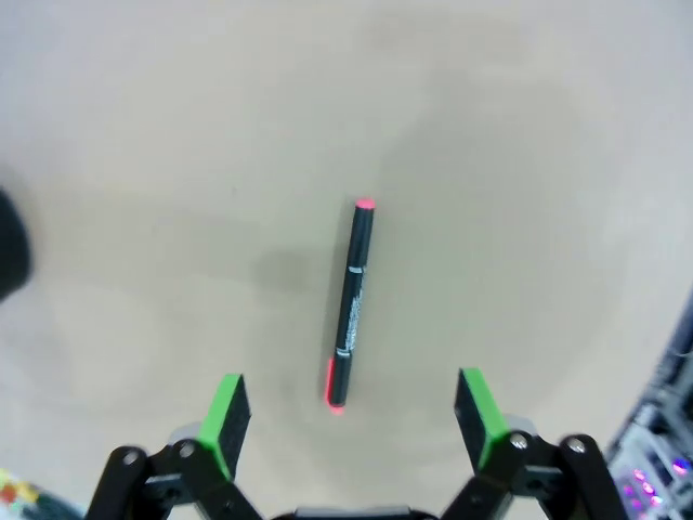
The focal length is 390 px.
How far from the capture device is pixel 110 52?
0.15 meters

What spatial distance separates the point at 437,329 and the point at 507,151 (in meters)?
0.11

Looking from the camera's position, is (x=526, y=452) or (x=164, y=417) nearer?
(x=526, y=452)

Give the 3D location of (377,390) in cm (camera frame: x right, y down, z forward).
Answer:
(1.9, 7.7, 24.7)

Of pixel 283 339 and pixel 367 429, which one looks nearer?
pixel 283 339

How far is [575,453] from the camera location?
0.08 meters

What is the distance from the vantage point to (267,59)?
163 mm

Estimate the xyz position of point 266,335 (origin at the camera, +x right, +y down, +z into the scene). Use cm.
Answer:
(-4.7, 3.8, 22.7)

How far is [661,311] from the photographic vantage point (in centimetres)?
22.8

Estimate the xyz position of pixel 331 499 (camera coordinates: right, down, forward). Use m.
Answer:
(-0.013, 0.199, 0.303)

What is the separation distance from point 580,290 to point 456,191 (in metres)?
0.11

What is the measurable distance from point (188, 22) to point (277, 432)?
0.860ft

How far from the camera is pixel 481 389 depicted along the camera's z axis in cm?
11.8

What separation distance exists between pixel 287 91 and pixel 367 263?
0.10 m

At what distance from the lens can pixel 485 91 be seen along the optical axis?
0.17m

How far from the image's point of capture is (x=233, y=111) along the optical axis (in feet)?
0.57

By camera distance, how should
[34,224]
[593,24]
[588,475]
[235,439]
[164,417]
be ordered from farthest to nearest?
[164,417]
[34,224]
[593,24]
[235,439]
[588,475]

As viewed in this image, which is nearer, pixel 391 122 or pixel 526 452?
pixel 526 452

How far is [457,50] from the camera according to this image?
0.530ft

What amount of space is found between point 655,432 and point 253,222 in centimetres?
237.6

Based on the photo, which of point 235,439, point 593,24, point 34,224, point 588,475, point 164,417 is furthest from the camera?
point 164,417

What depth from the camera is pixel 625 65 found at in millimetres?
158

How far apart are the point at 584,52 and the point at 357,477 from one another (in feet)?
1.08
